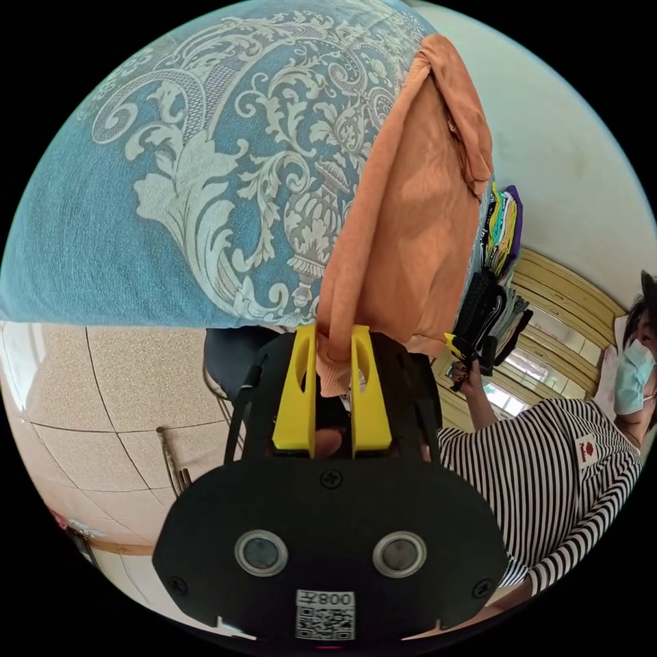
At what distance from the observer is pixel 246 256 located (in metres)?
0.148

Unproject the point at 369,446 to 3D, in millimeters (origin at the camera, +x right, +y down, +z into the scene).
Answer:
(15, 41, 62)

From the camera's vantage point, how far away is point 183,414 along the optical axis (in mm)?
829

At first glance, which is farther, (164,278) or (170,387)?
(170,387)

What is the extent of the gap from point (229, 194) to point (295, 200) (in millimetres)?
63

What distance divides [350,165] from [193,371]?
99.8cm

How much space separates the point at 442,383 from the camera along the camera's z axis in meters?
1.962

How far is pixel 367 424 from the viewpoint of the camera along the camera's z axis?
68 mm

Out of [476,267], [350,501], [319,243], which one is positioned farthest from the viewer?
[476,267]

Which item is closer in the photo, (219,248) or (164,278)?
(164,278)

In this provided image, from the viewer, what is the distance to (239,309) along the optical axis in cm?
17.0

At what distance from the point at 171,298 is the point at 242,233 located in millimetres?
79

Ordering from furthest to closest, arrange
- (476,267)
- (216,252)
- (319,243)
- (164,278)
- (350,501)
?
(476,267), (319,243), (216,252), (164,278), (350,501)

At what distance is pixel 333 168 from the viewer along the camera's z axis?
161 millimetres

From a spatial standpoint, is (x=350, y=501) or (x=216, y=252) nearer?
(x=350, y=501)

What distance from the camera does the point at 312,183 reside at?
155 mm

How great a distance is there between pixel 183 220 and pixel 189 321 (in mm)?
90

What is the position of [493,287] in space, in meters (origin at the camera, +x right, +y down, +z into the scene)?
(1.061, -0.299, 0.945)

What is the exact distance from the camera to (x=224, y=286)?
0.481 ft

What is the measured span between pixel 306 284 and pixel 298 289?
1.2 cm

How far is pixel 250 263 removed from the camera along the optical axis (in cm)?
15.2

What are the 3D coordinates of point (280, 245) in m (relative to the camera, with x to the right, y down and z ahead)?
(-0.045, -0.083, 0.165)

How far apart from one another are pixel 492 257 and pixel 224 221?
145.4 centimetres
